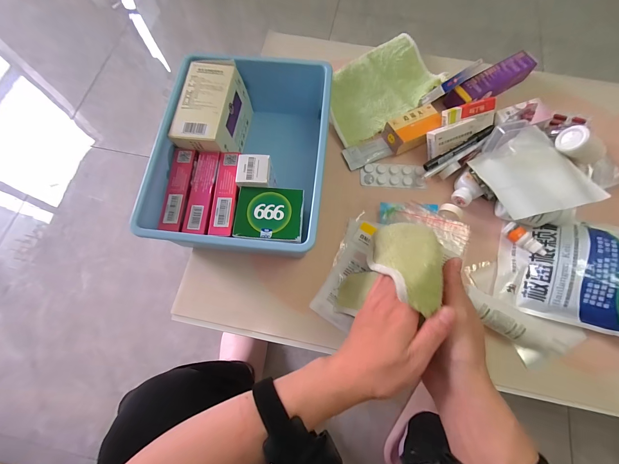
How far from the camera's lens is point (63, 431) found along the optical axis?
687 mm

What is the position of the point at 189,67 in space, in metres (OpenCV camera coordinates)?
(-0.186, -0.257, 0.429)

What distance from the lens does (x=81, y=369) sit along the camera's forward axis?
2.308 ft

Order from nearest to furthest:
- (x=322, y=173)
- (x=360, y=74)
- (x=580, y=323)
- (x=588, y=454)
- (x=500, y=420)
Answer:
(x=500, y=420), (x=322, y=173), (x=580, y=323), (x=360, y=74), (x=588, y=454)

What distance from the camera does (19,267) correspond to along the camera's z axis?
82.0 cm

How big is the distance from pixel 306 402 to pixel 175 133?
371 millimetres

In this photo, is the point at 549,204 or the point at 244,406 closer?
the point at 244,406

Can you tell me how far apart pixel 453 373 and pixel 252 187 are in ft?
1.021

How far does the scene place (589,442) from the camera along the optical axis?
66.0cm

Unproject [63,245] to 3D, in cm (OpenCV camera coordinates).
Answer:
(-74.1, 4.1, 82.9)

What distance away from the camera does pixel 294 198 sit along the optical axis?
1.245 feet

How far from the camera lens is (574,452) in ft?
2.144

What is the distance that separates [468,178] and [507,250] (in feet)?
0.436

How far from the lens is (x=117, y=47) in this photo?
1.015 m

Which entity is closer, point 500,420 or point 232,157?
point 500,420

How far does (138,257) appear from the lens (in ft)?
2.585

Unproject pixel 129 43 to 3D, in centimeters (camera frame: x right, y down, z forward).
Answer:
(-67.4, -70.5, 103.0)

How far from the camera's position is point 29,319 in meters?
0.744

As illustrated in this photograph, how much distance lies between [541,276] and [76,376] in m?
1.026

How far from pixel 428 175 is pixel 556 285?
0.243 meters

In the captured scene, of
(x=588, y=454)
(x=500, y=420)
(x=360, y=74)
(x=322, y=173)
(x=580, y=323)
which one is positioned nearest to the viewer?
(x=500, y=420)

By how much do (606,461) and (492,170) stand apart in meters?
0.795

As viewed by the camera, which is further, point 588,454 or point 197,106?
point 588,454
